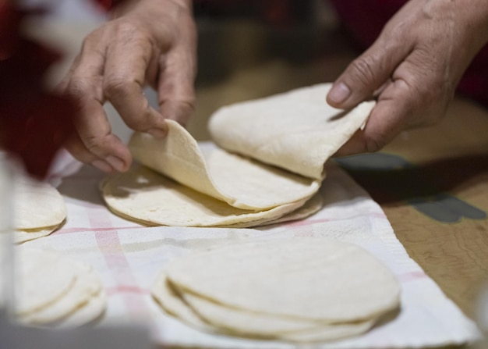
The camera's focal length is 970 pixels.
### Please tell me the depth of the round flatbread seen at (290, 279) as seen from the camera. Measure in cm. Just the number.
64.0

